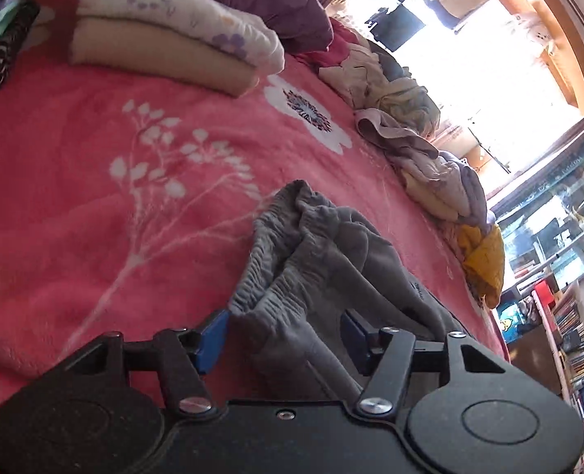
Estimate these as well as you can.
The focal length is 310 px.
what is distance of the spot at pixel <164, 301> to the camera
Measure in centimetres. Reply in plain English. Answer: In this image, the depth of the spot at pixel <164, 301> is roughly 16.4 centimetres.
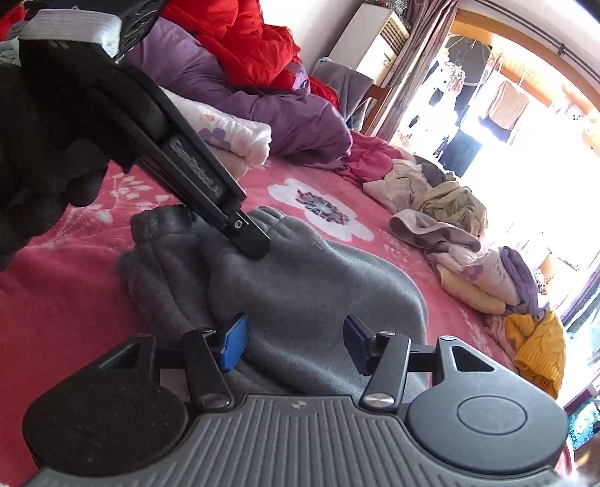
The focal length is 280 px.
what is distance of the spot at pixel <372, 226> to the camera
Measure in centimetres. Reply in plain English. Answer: In this image, the depth of the spot at pixel <372, 226> is roughly 64.2 centimetres.
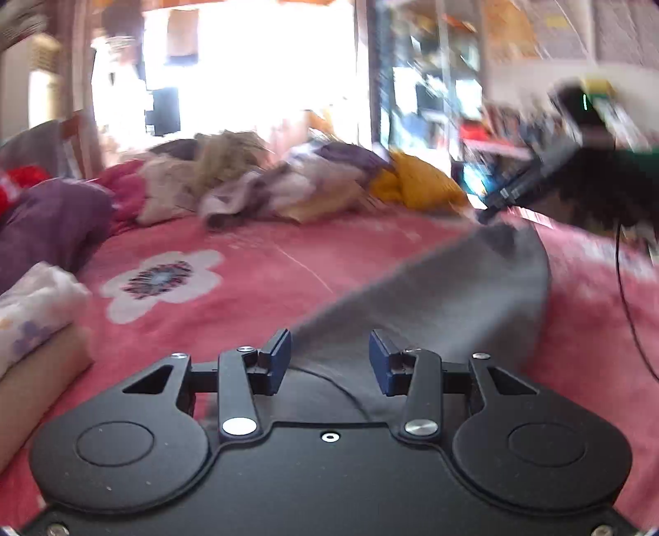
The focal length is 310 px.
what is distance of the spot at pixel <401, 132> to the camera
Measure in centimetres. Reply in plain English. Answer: In this image, the depth of the spot at pixel <401, 132> is roughly 209.6 centimetres.
